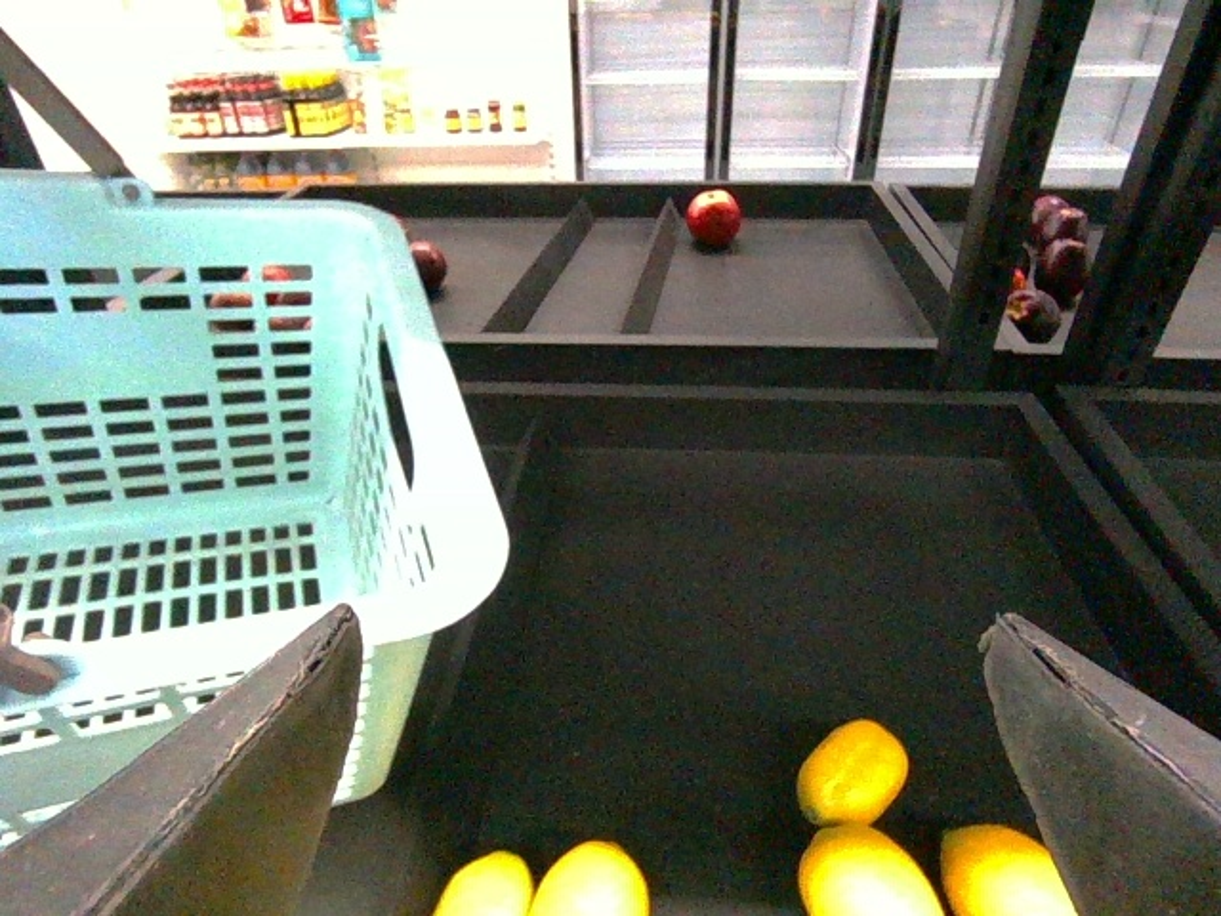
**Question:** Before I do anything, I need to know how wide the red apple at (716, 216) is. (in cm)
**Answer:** Probably around 9.7 cm.

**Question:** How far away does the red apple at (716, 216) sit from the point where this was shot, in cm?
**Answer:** 132.2 cm or so.

